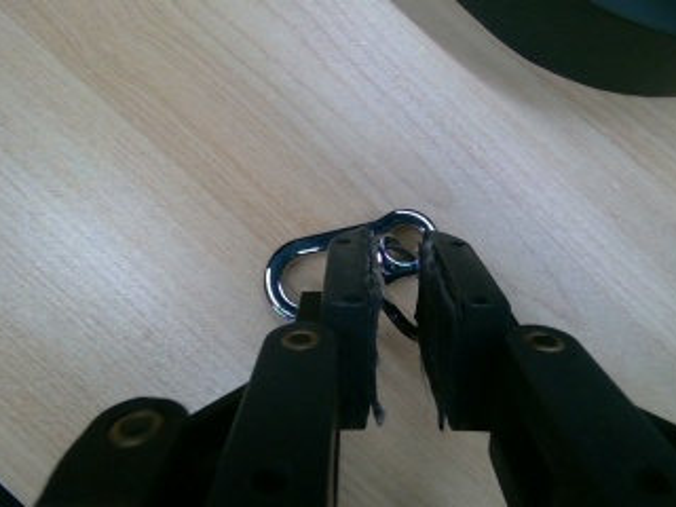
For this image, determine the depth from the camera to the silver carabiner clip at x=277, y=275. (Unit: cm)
Roughly 12.7 cm
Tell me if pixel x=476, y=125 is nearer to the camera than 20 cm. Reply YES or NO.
YES
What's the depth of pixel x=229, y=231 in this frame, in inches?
Roughly 5.1 in
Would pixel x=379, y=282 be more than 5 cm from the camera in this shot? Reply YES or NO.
YES
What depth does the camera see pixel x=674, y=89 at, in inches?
Roughly 5.1 in
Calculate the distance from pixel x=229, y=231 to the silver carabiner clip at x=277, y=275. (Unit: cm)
Roughly 1.9 cm
